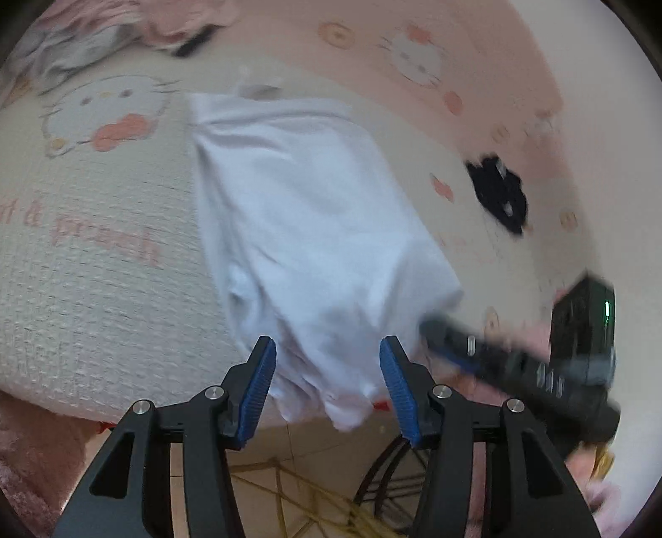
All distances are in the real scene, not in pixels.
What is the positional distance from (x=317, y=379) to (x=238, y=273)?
3.25 inches

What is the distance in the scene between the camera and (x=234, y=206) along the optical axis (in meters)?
0.159

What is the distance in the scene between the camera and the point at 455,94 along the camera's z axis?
463 mm

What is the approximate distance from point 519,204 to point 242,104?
22.99 inches

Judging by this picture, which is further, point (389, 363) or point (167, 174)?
point (167, 174)

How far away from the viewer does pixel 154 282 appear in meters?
0.126

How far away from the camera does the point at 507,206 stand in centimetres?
45.7

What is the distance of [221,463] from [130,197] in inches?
6.45

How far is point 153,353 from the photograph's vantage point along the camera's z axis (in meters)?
0.114

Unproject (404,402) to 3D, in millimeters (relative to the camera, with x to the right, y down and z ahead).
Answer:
(24, 44, 74)

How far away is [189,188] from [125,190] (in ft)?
0.157

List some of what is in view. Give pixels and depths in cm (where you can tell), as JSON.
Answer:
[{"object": "tiled floor", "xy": [256, 443]}, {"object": "folded white garment", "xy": [307, 231]}, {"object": "cartoon-cat bedspread", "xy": [122, 257], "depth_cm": 11.7}, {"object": "bed cover", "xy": [101, 290]}]

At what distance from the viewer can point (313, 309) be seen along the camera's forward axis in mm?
144

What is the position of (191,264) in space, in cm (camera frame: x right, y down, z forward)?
(-8.5, -0.3, 14.2)

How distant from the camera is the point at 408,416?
68 millimetres

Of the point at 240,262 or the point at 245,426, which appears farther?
the point at 240,262

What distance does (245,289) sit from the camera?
0.500 ft

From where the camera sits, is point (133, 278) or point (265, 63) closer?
point (133, 278)
